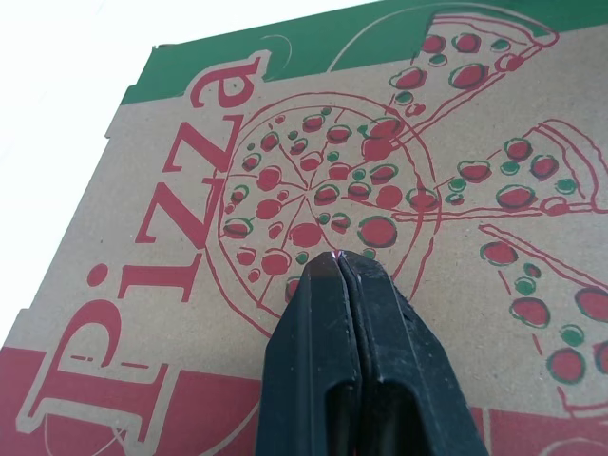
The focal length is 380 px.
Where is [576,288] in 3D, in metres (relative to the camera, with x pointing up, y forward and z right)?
(-0.013, 0.082, 0.060)

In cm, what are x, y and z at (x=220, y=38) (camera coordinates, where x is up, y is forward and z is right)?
(9.5, 18.6, -4.2)

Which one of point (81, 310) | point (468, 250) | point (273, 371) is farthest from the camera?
point (81, 310)

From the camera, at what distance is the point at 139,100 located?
0.182 m

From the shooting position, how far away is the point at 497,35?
121 millimetres

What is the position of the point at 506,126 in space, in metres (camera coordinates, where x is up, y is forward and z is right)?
(0.029, 0.107, 0.058)

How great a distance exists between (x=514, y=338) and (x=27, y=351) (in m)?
0.149

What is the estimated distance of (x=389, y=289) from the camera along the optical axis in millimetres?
75

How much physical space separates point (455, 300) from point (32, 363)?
134 millimetres

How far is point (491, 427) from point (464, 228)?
0.152ft

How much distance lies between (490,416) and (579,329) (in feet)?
0.087

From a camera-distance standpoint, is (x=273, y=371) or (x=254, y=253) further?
(x=254, y=253)

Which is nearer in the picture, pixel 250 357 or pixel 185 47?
pixel 250 357

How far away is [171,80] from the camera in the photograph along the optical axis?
0.179m

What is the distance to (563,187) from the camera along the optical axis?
9.4 centimetres

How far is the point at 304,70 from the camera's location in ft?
0.488

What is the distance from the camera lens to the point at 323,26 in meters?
0.159

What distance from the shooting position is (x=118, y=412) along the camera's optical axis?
0.104 meters

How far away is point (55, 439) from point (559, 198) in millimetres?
153

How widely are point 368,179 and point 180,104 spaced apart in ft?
0.325

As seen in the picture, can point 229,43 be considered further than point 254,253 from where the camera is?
Yes

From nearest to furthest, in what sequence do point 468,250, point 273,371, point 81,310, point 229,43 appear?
1. point 273,371
2. point 468,250
3. point 81,310
4. point 229,43

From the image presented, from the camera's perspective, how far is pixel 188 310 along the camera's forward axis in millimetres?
112
